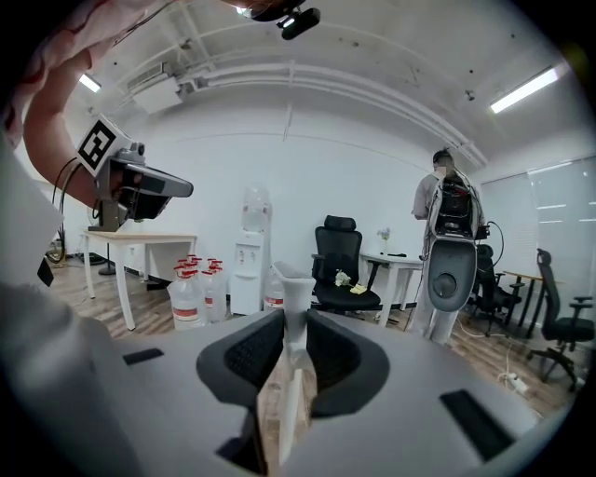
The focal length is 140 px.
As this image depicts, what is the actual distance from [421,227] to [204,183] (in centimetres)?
298.7

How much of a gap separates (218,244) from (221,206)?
44.6 cm

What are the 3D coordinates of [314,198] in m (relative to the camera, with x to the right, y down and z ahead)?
(0.193, -0.482, 1.558)

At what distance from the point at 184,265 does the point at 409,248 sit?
8.586ft

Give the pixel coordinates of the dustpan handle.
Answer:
(294,325)

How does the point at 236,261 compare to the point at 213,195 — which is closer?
the point at 236,261

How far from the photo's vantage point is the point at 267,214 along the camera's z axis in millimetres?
1426

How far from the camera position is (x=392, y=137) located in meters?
1.62

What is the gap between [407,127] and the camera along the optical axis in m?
1.64

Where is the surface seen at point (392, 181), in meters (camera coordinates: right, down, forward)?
(1.289, -0.814, 1.612)

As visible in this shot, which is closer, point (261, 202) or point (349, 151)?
point (261, 202)

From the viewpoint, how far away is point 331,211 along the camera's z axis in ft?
5.15

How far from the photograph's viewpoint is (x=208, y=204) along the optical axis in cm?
149.1

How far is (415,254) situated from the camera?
1.64 metres

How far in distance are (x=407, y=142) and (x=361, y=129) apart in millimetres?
845

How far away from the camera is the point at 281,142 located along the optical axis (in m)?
1.53

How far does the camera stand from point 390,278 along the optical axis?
41.73 inches

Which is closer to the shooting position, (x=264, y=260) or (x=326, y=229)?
(x=264, y=260)
